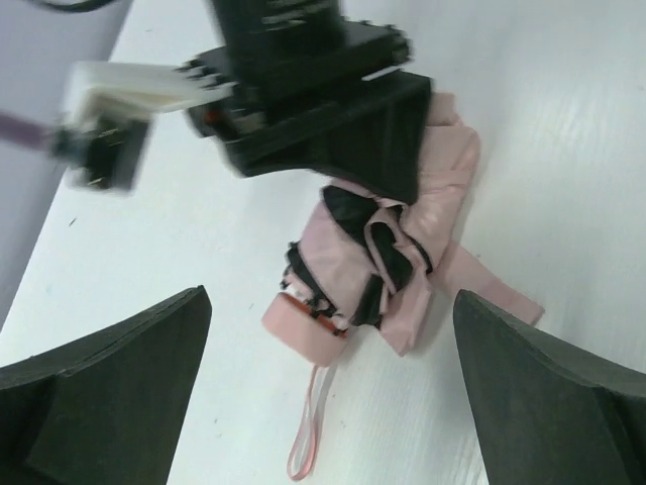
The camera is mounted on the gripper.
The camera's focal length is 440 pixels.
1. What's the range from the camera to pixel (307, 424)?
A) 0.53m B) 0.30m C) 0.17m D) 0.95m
B) 0.30m
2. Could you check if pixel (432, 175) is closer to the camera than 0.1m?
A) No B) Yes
A) No
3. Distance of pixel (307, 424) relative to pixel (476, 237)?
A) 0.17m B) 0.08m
A) 0.17m
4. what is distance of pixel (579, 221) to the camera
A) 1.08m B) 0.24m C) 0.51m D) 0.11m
B) 0.24m
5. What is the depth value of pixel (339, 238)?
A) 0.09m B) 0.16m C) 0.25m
C) 0.25m
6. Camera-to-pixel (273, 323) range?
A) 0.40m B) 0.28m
B) 0.28m
